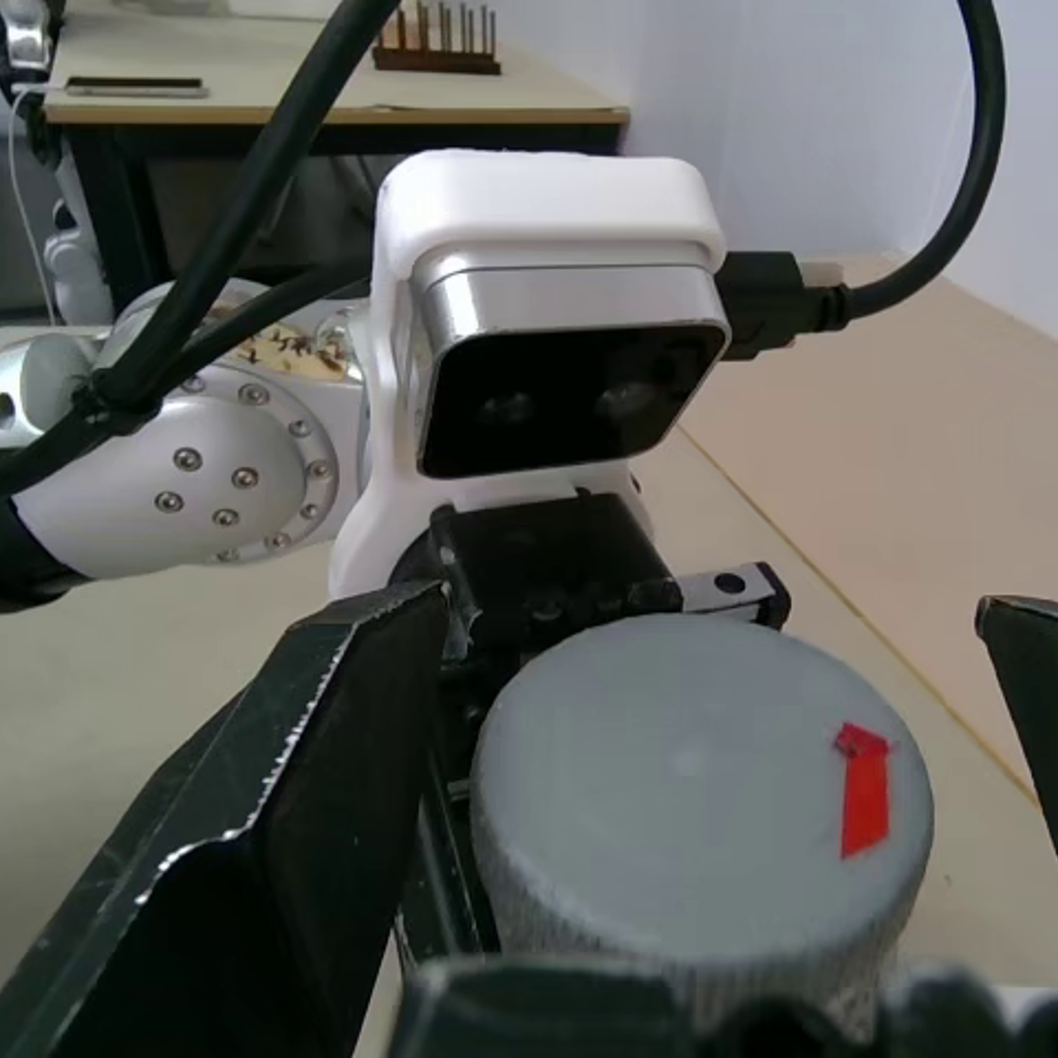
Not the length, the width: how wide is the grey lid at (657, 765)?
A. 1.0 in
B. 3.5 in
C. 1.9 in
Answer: C.
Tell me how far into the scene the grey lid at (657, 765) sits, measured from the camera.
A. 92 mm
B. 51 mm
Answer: A.
